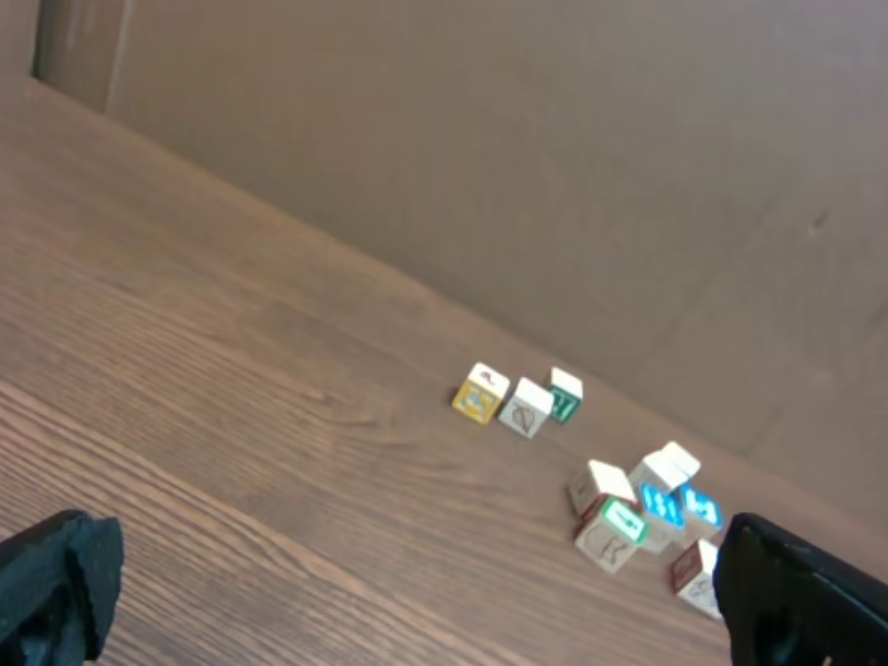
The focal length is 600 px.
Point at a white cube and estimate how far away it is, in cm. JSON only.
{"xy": [531, 400], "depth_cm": 46.4}
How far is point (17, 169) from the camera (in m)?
0.48
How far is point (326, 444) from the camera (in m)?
0.37
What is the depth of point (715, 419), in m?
0.63
